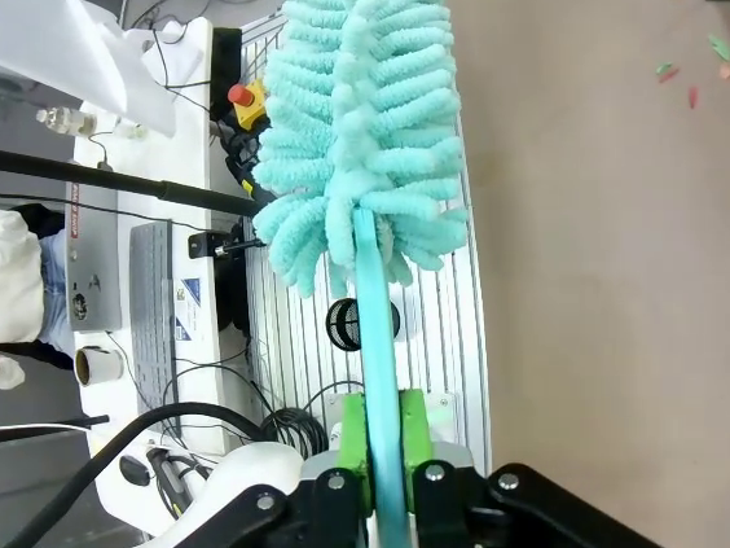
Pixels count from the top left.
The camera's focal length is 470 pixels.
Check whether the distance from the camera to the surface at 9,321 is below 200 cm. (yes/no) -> yes
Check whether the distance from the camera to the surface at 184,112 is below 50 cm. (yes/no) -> no
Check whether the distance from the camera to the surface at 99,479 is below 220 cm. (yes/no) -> yes
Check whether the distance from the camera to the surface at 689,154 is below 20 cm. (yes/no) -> no
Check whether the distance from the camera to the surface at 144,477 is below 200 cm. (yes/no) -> yes
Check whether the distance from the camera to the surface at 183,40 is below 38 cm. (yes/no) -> no
